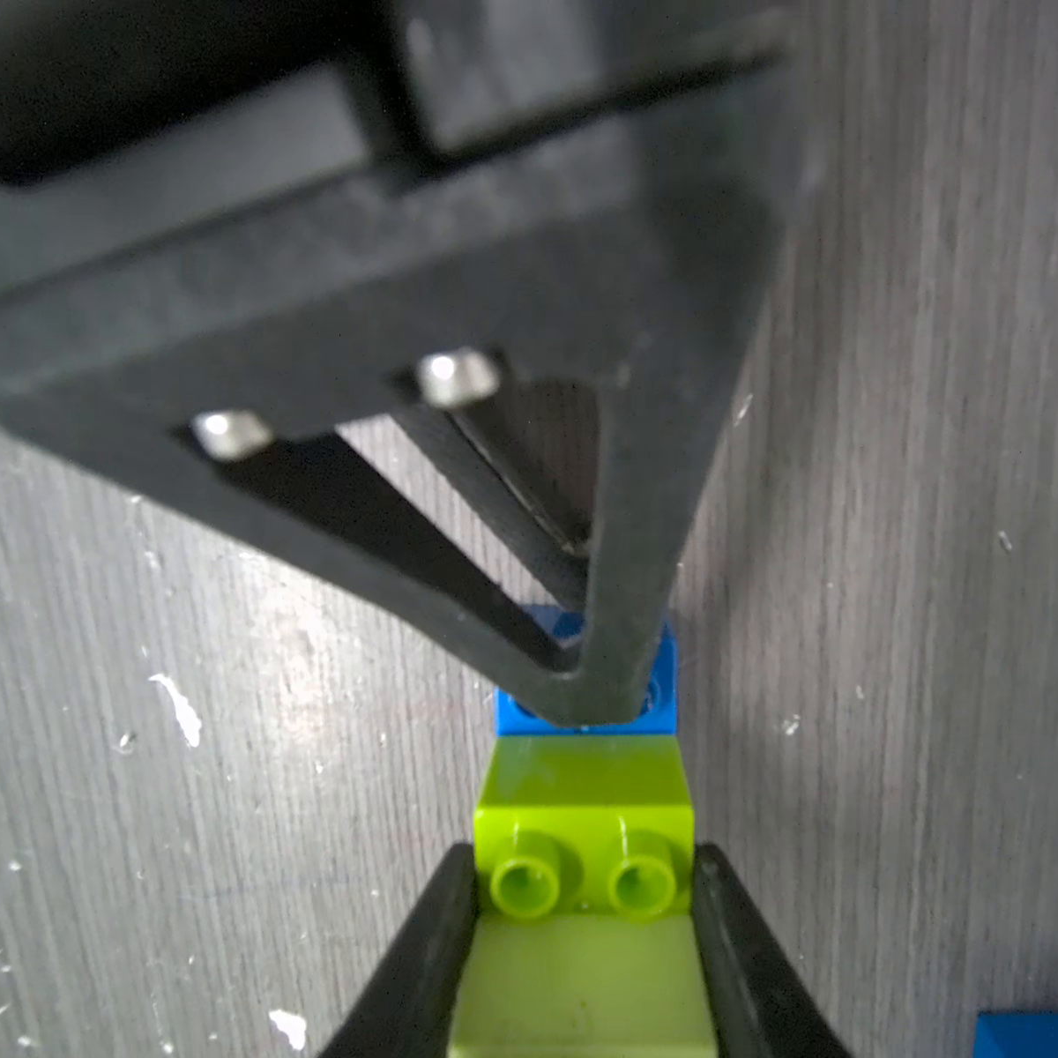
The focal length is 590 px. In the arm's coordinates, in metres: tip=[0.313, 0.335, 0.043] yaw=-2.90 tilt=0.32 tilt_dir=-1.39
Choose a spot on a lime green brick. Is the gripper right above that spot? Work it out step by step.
Lime green brick: at (586, 813)
Spot straight below the gripper: (607, 871)
Gap right in the image ≈ -0.004 m
Gap up in the image ≈ 0.014 m
Image right, in the arm's axes = (cos(yaw), sin(yaw)) = (cos(-2.90), sin(-2.90)) = (-0.971, -0.239)
Image up, in the arm's axes = (-sin(yaw), cos(yaw)) = (0.239, -0.971)
Move = gap right × image right + gap up × image up = -0.004 × (-0.971, -0.239) + 0.014 × (0.239, -0.971) = (0.007, -0.013) m
Target = tip + move = (0.313, 0.335) + (0.007, -0.013) = (0.320, 0.322) m
Distance to move = √(0.007² + (-0.013)²) = 0.015 m
Lined up (within 0.02 m)? 0.015 < 0.02, so yes
